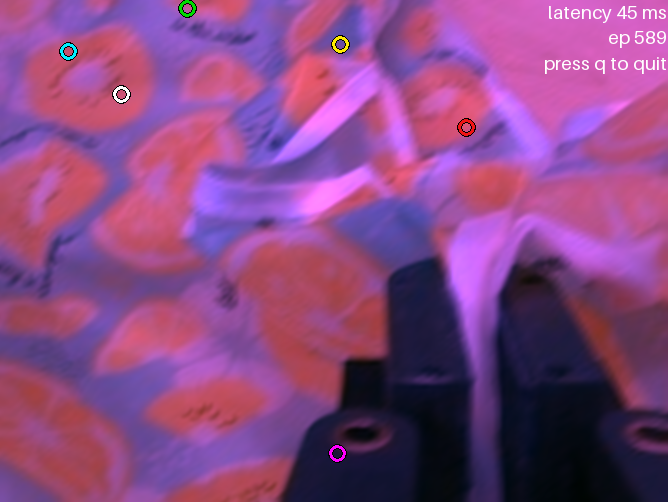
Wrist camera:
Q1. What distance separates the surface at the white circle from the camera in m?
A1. 0.276 meters

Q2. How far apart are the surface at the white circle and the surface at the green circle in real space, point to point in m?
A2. 0.049 meters

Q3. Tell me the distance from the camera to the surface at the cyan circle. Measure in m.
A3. 0.288 meters

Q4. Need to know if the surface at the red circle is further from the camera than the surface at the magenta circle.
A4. yes

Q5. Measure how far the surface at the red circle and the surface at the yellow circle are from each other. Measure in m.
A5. 0.056 meters

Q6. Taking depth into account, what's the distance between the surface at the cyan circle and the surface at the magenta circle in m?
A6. 0.260 meters

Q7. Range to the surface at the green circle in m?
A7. 0.298 meters

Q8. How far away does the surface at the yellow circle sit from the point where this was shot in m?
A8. 0.270 meters

